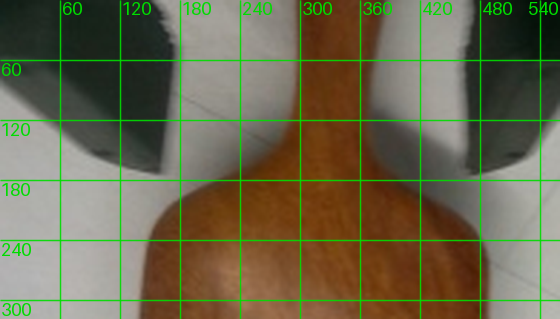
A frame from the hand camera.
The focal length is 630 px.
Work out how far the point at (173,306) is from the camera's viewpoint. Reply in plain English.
Roughly 14.2 centimetres.
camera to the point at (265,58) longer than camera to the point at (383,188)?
yes
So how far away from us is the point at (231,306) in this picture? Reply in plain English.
I'd estimate 14.3 centimetres.
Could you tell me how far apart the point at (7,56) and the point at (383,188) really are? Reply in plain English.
approx 8.5 centimetres
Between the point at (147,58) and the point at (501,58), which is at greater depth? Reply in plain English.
The point at (147,58), it's more distant.
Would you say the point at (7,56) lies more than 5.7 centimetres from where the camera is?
yes
